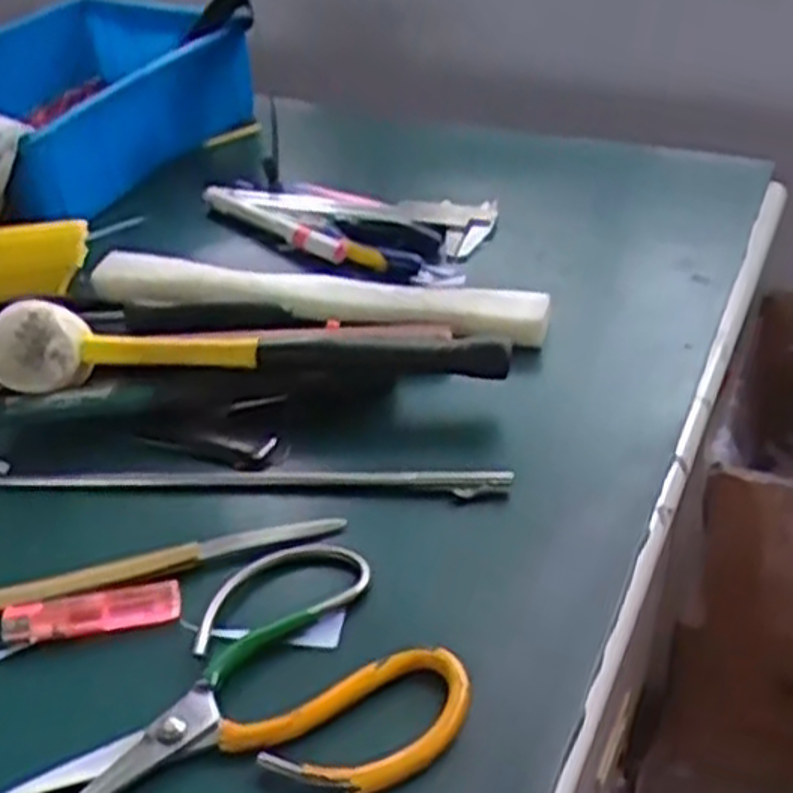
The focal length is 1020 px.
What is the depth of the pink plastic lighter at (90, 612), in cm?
46.2
